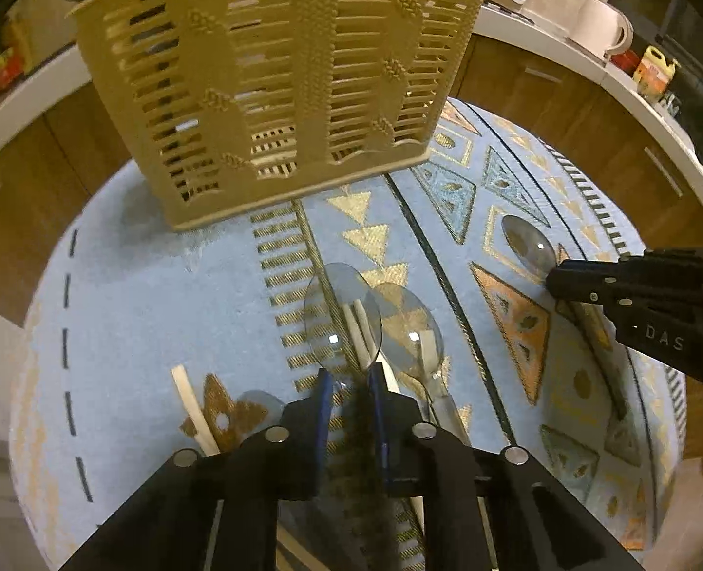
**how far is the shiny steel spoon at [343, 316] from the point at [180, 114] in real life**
0.121 metres.

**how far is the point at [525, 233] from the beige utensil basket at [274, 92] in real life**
0.175 metres.

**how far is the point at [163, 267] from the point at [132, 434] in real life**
0.094 metres.

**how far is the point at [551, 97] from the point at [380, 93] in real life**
0.638 metres.

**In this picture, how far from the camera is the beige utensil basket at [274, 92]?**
0.108 metres.

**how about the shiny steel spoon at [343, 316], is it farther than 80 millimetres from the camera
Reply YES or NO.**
YES.

